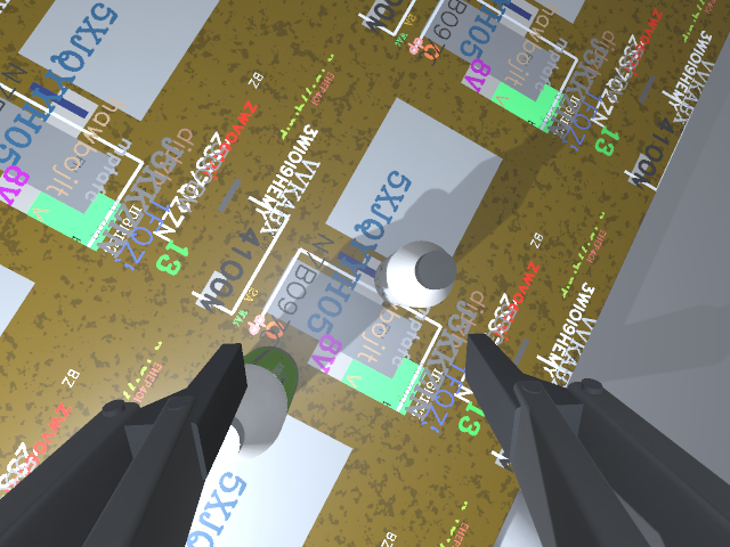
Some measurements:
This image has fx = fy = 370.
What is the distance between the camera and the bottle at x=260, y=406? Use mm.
Approx. 261 mm
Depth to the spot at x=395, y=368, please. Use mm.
Approx. 428 mm
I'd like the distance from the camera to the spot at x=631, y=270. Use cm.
Approx. 139.3 cm
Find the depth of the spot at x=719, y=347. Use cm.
Approx. 140.6 cm
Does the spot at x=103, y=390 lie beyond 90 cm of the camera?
No
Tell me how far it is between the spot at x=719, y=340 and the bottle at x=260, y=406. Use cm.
Approx. 183.7 cm
